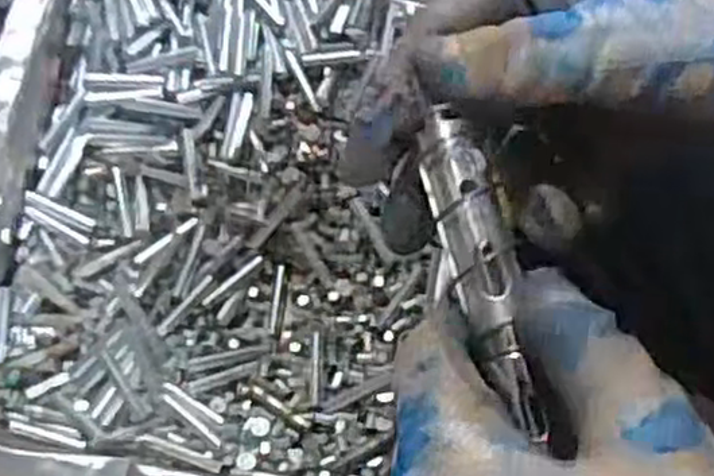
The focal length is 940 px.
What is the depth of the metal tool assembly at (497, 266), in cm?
24.3
